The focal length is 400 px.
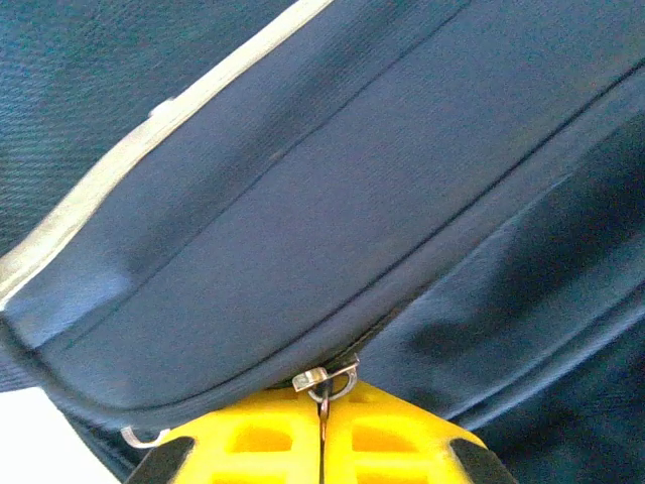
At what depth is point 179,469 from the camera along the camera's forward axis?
5.6 cm

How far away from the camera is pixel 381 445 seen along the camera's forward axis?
0.237 ft

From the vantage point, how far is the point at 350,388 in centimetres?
8.0

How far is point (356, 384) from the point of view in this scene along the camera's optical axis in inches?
3.28

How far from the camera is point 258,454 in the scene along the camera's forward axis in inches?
2.37

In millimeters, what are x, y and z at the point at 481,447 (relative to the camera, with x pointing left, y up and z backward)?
(-25, -32, -62)

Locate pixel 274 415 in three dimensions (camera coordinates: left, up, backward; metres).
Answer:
(0.009, -0.031, -0.072)

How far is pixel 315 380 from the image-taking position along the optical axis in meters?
0.08

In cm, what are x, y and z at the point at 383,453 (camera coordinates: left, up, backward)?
(-0.9, -3.2, -6.0)

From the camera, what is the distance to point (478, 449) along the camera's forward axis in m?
0.06

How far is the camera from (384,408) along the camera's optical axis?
7.4 centimetres

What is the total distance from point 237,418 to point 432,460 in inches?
1.34

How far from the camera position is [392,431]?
7.1 centimetres
